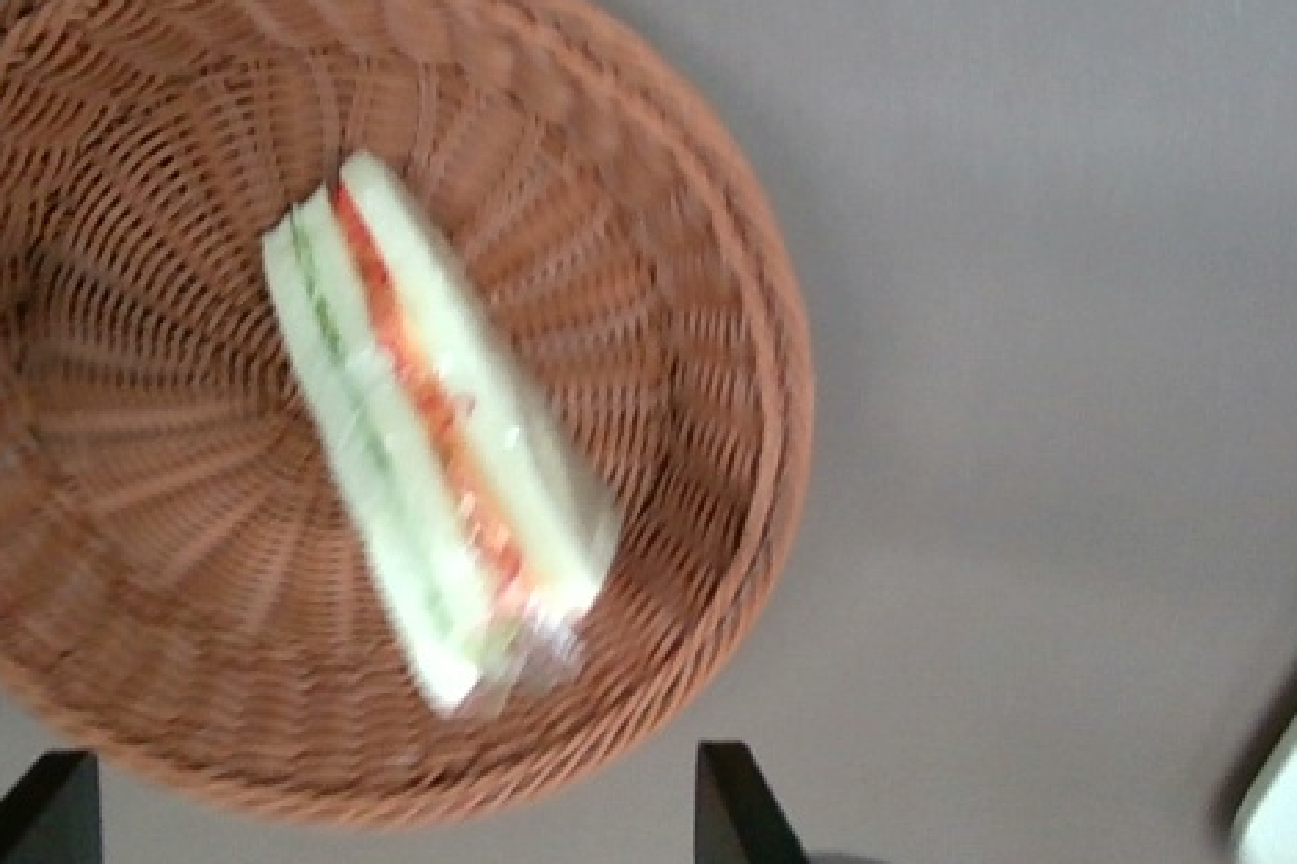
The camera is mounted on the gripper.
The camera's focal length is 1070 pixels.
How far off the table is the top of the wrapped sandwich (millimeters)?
129 millimeters.

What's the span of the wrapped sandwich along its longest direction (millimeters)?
151 millimeters.

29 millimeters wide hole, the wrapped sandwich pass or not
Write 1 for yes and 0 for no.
0

